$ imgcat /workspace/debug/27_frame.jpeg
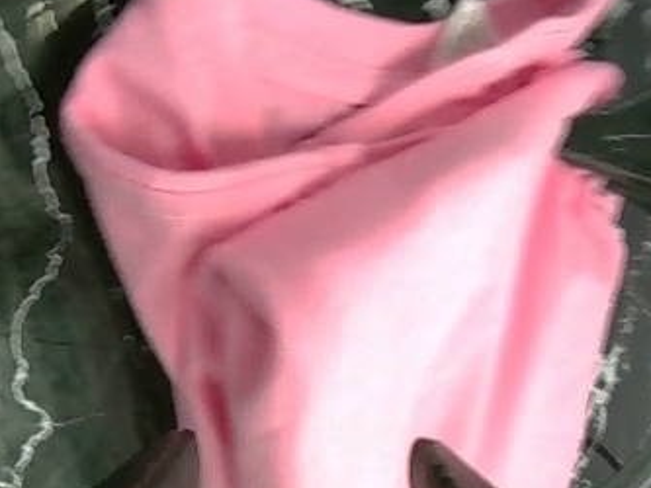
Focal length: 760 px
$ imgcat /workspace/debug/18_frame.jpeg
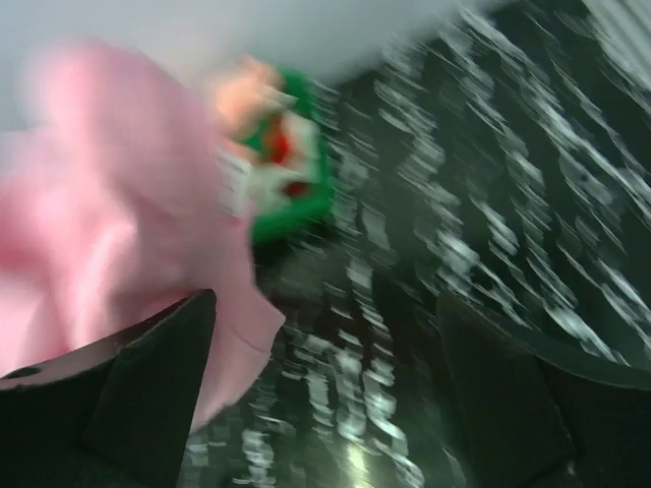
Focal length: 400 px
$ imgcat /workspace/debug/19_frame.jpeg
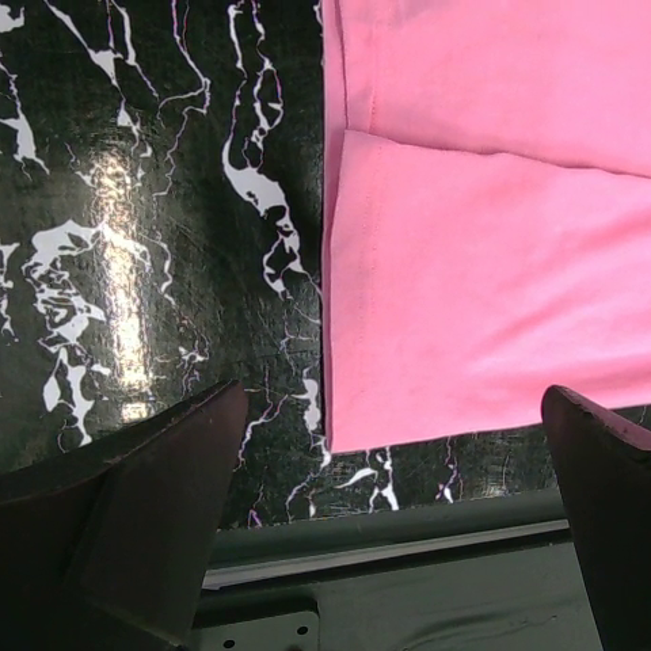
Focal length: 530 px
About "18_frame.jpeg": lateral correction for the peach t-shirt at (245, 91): left
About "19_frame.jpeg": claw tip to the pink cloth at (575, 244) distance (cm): 17
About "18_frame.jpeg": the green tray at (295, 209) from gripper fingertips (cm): 38
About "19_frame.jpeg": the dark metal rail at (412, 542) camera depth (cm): 32
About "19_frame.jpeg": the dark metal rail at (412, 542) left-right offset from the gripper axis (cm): right 1
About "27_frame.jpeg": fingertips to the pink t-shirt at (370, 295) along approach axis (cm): 5
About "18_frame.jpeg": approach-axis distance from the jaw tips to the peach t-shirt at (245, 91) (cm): 40
